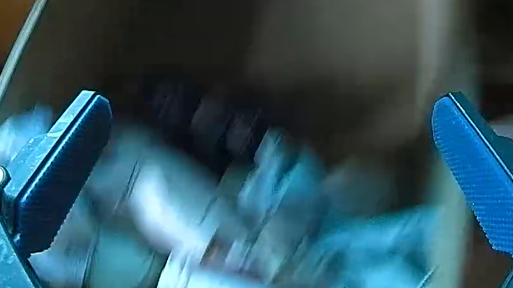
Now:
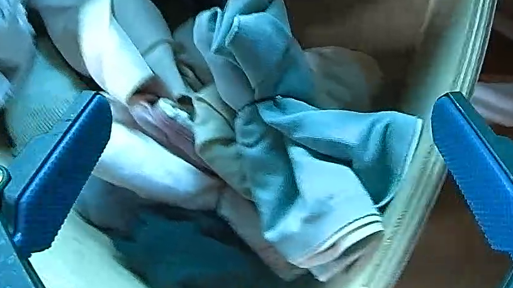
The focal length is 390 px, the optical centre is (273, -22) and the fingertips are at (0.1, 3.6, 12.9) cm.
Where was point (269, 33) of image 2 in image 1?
[306, 179]
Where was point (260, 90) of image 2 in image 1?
[312, 221]
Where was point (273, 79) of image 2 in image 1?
[321, 211]
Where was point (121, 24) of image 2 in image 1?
[178, 189]
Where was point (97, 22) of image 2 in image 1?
[156, 193]
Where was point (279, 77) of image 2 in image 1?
[325, 208]
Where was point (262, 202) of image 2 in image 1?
out of view
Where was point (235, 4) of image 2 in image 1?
[272, 162]
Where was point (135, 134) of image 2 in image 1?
[214, 281]
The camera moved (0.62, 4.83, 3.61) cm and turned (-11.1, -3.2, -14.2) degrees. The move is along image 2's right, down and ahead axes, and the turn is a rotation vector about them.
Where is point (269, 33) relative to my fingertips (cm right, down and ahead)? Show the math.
Same point in image 1: (306, 179)
Lens distortion: too large to triangulate
Estimated depth ≈ 14.2 cm
Right of the camera = (x - centre x) * depth / focal length = (269 - 273) * 14.2 / 390 = -0.1 cm
Down from the camera = (y - centre y) * depth / focal length = (33 - (-22)) * 14.2 / 390 = 2.0 cm
From the fingertips = (right, down, depth) - fingertips = (-0.1, 2.0, 14.2) - (0.1, 3.6, 12.9) = (-0.2, -1.6, 1.3) cm
Between the fingers? no
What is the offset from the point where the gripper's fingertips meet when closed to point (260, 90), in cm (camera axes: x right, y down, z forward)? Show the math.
Same point in image 1: (312, 221)
Lens distortion: too large to triangulate
Estimated depth ≈ 14.0 cm
Right of the camera ≈ -0.5 cm
Down from the camera ≈ 4.2 cm
From the fingertips = (right, down, depth) - fingertips = (-0.5, 4.2, 14.0) - (0.1, 3.6, 12.9) = (-0.6, 0.6, 1.1) cm
Between the fingers? maybe
